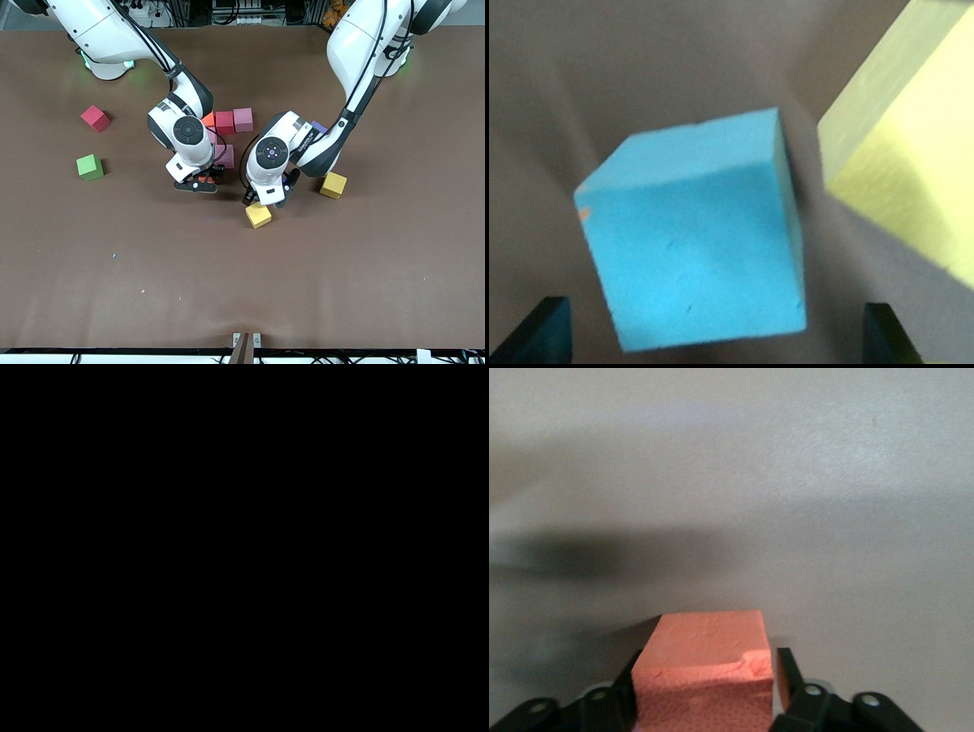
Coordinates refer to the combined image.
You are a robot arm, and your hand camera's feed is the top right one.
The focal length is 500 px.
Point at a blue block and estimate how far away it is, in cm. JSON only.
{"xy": [693, 231], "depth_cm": 14.9}
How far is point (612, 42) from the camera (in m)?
0.193
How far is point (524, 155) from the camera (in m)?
0.210
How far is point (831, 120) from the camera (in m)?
0.176
